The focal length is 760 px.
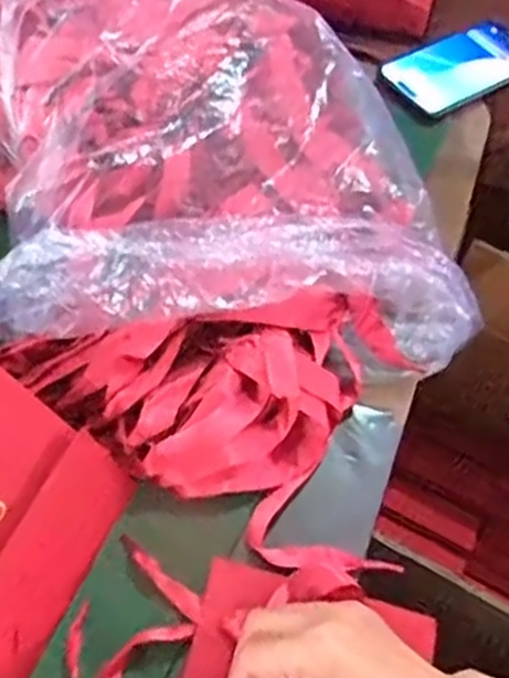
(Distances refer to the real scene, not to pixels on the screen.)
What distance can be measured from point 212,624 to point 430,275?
0.824 ft

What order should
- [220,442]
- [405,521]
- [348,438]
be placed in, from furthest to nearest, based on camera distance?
[405,521]
[348,438]
[220,442]

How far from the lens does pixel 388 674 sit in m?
0.384

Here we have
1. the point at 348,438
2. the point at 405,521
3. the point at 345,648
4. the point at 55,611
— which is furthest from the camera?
the point at 405,521

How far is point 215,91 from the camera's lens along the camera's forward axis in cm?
50.5

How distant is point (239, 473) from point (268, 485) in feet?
0.070

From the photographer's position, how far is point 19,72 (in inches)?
19.42

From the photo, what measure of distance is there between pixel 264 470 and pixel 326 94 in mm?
278

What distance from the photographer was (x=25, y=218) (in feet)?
1.589

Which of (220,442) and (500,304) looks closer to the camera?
(220,442)

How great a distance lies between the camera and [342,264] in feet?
1.580

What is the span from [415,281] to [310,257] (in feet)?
0.241

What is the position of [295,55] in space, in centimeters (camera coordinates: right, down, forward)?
(3.0, -20.6, 54.7)

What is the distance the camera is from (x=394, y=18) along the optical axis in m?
0.701

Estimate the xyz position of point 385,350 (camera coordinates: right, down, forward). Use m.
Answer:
(0.092, 0.008, 0.538)

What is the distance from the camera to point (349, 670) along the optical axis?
379mm

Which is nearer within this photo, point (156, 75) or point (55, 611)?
point (55, 611)

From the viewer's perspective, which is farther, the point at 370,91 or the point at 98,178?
the point at 370,91

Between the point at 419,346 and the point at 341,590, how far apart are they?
18.4 centimetres

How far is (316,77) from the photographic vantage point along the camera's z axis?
0.562 m

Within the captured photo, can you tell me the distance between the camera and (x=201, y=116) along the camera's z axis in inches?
19.77

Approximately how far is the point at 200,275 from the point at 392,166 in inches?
6.32

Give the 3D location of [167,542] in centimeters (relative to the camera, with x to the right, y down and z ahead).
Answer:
(-5.6, 13.0, 49.4)
